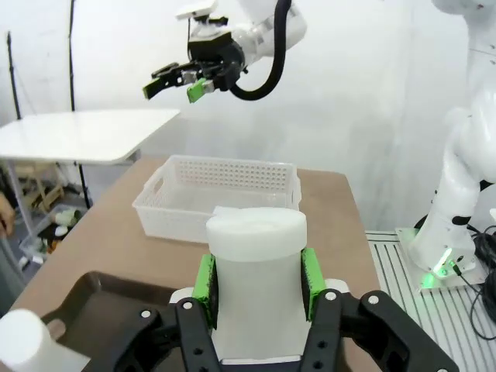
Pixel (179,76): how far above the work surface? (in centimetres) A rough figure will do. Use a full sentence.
Pixel (179,76) is 27 cm above the work surface.

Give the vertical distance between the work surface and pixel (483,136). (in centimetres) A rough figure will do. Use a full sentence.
Measured up from the work surface, pixel (483,136) is at 24 cm.

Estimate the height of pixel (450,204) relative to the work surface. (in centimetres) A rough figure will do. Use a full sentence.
Pixel (450,204) is 6 cm above the work surface.

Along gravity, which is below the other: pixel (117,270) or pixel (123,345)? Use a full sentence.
The one that's lower is pixel (117,270).

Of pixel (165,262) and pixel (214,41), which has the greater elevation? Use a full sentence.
Of pixel (165,262) and pixel (214,41), pixel (214,41) is higher.

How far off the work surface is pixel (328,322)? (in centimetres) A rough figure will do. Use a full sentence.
Relative to the work surface, the height of pixel (328,322) is 26 cm.

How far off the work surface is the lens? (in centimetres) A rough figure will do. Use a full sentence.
The camera is 35 cm above the work surface.

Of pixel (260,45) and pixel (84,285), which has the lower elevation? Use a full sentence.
The one that's lower is pixel (84,285).

